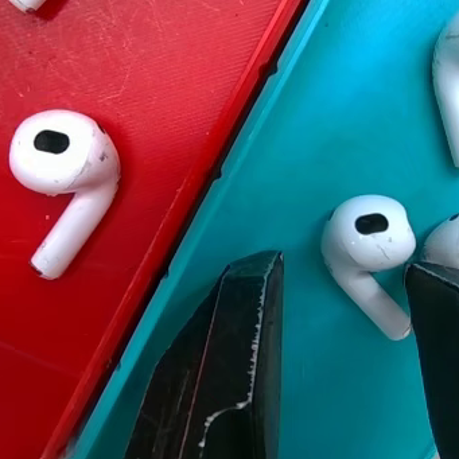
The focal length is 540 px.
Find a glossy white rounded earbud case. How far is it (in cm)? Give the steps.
Position in the image: (63, 154)
Edges: (53, 111), (82, 245)
Size in pixels = √((82 − 53)² + (245 − 111)²) = 137 px
Real size ≈ 2.4 cm
Distance from the camera = focal length × real size / size in pixels = 540 × 2.4 / 137 = 9.5 cm
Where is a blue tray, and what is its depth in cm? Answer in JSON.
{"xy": [341, 127], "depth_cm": 10.2}
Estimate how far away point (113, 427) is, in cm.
9.2
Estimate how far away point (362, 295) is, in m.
0.10
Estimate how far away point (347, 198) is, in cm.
10.5
